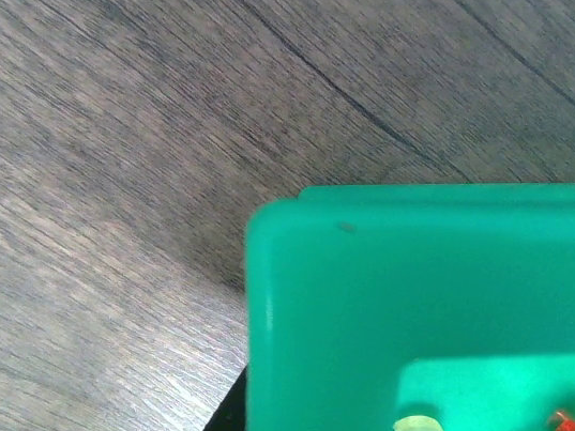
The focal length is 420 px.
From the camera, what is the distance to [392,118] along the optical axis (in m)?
0.10

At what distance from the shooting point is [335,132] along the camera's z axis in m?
0.10

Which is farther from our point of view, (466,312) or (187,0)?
(187,0)

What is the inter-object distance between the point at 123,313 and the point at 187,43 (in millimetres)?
69

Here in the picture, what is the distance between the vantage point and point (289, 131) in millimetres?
101

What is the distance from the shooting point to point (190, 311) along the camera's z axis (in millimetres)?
109

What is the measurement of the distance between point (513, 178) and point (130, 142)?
0.315 feet

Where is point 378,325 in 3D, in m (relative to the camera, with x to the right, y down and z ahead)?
(0.011, 0.013, 0.048)

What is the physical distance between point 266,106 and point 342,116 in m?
0.02

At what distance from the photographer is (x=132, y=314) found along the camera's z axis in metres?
0.11

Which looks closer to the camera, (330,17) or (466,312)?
(466,312)

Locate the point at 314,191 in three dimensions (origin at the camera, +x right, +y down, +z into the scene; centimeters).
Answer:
(0.7, -0.6, 10.3)

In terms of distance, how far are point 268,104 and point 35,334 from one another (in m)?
0.08

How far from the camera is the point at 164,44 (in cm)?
9.6

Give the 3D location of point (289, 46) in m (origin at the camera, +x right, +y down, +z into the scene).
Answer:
(0.001, -0.039, 0.098)

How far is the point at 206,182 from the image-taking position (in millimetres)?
103

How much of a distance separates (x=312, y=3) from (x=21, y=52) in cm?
6.6

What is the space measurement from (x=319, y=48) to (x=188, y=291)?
0.222 feet

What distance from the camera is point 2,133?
3.86 inches

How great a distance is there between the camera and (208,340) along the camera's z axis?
0.365 ft
